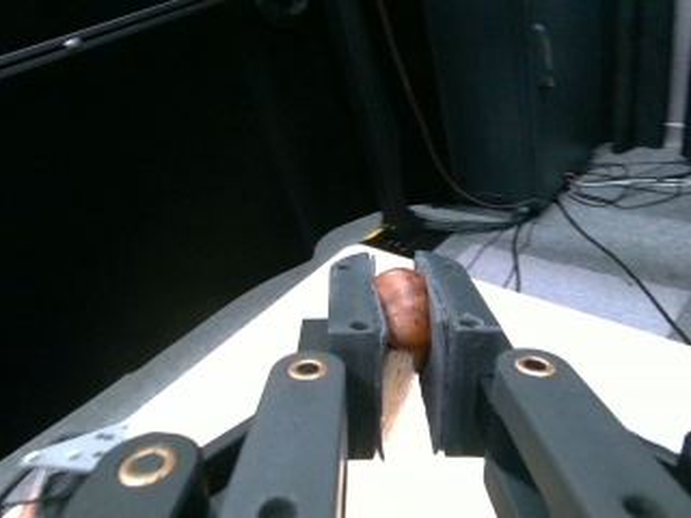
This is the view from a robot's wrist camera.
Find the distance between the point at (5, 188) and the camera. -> 114.4 cm from the camera.
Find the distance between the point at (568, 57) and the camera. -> 160.4 cm from the camera.
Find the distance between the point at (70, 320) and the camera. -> 134.5 cm from the camera.
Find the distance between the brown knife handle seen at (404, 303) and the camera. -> 9.2 cm from the camera.
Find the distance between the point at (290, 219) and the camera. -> 167.8 cm from the camera.
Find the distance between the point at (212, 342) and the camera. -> 165.7 cm from the camera.
